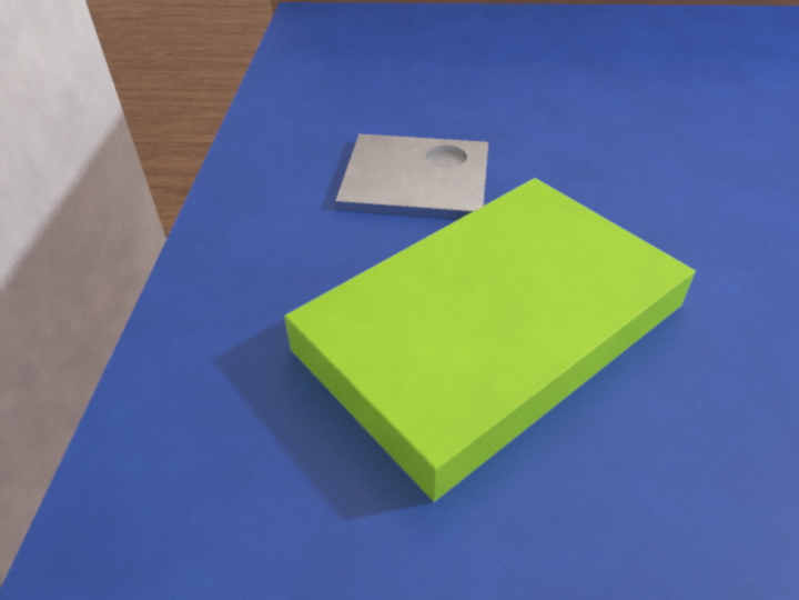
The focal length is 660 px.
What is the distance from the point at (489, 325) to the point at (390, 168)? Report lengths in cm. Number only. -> 21.5
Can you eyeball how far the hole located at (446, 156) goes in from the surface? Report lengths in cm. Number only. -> 0.6
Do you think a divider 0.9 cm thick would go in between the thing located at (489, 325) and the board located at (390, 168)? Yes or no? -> yes
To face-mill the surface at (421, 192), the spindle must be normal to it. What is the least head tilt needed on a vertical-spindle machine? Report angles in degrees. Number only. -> 0
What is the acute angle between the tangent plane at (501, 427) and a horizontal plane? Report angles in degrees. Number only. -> 89
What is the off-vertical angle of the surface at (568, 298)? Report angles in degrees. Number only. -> 90
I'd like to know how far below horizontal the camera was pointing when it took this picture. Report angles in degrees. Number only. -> 45
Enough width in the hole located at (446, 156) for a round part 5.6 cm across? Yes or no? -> no
